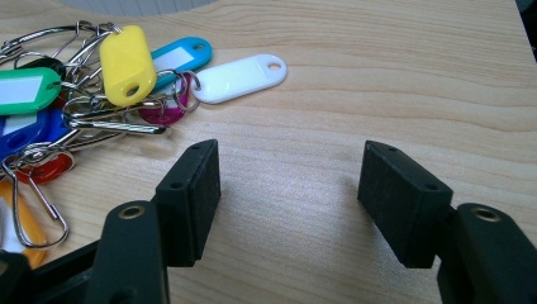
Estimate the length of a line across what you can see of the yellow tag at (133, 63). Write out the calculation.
Actual size ≈ 2.0 cm
Opposite edges: (103, 72), (151, 59)
Size in pixels = √((151 − 103)² + (72 − 59)²) = 50 px
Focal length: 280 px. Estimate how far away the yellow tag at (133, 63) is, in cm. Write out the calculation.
Distance = focal length × actual size ÷ size in pixels = 280 × 2.0 ÷ 50 = 11.2 cm
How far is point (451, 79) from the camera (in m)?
0.138
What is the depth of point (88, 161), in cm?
11.4
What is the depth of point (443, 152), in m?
0.118
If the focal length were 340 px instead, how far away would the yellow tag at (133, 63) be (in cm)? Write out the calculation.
Distance = focal length × actual size ÷ size in pixels = 340 × 2.0 ÷ 50 = 13.6 cm
